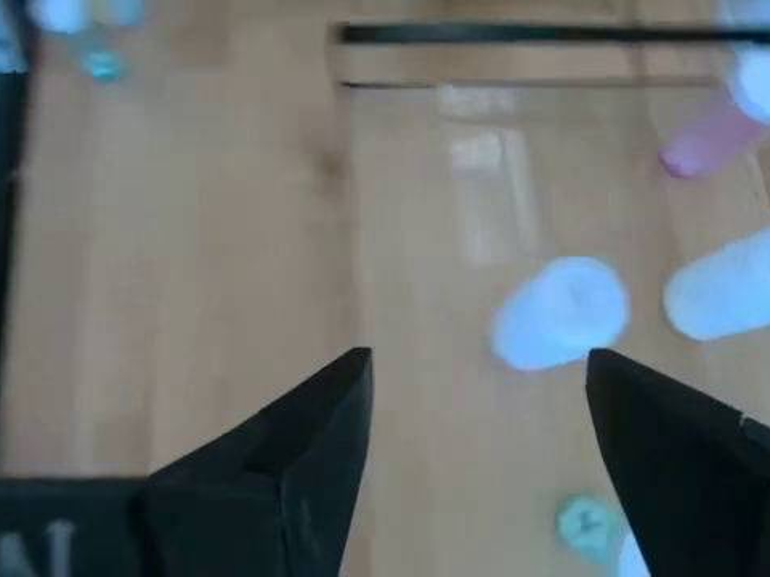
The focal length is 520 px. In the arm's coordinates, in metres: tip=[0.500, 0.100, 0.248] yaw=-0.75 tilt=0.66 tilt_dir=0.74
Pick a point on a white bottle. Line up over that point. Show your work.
White bottle: at (767, 281)
Where the gripper would land: (434, 413)
Gap right in the image ≈ 0.110 m
Gap up in the image ≈ 0.041 m
Image right, in the arm's axes = (cos(yaw), sin(yaw)) = (cos(-0.75), sin(-0.75)) = (0.732, -0.682)
Image up, in the arm's axes = (-sin(yaw), cos(yaw)) = (0.682, 0.732)
Move = gap right · image right + gap up · image up = 0.110 · (0.732, -0.682) + 0.041 · (0.682, 0.732) = (0.108, -0.045) m
Target = tip + move = (0.500, 0.100) + (0.108, -0.045) = (0.608, 0.055) m
Distance to move = √(0.108² + (-0.045)²) = 0.117 m
Lined up before the move (within 0.02 m)? 0.117 ≥ 0.02, so no
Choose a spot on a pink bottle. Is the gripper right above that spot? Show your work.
Pink bottle: at (759, 101)
Where the gripper would land: (434, 413)
Gap right in the image ≈ 0.118 m
Gap up in the image ≈ 0.111 m
Image right, in the arm's axes = (cos(yaw), sin(yaw)) = (cos(-0.75), sin(-0.75)) = (0.732, -0.682)
Image up, in the arm's axes = (-sin(yaw), cos(yaw)) = (0.682, 0.732)
Move = gap right · image right + gap up · image up = 0.118 · (0.732, -0.682) + 0.111 · (0.682, 0.732) = (0.162, 0.001) m
Target = tip + move = (0.500, 0.100) + (0.162, 0.001) = (0.662, 0.101) m
Distance to move = √(0.162² + 0.001²) = 0.162 m
Lined up (within 0.02 m)? 0.162 ≥ 0.02, so no
